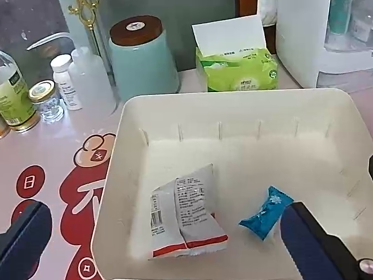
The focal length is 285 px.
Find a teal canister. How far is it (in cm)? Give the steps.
Position in the image: (144, 58)
Opposite edges: (112, 67), (170, 49)
Span in pixels = sqrt((170 - 112)**2 + (67 - 49)**2) = 61 px
Physical span ~ 10.0 cm
Distance from the camera = focal length * physical span / span in pixels = 285 * 10.0 / 61 = 46.7 cm
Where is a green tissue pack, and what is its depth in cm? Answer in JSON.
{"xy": [234, 63], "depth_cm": 44.8}
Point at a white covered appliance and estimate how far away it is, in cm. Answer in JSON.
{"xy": [344, 10], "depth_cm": 34.1}
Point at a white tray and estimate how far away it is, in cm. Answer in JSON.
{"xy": [257, 102], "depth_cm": 36.9}
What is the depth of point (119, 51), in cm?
42.9
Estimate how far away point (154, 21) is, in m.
0.443
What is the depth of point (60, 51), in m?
0.516
